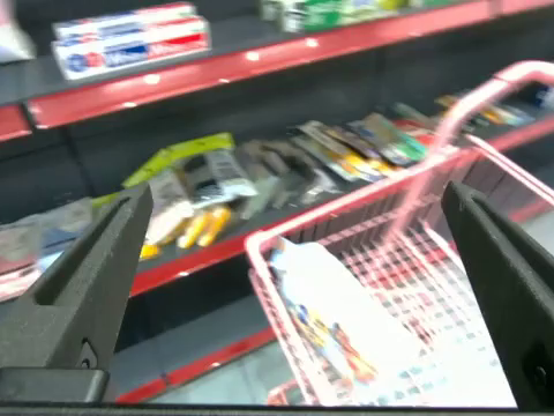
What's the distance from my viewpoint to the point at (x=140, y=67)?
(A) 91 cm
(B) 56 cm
B
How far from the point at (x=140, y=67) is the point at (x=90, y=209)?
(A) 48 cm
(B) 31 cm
A
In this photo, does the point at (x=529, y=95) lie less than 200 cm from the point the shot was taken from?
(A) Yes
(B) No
A
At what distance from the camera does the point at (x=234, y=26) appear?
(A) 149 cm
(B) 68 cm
B
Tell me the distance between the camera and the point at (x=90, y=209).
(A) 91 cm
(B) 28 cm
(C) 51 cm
A
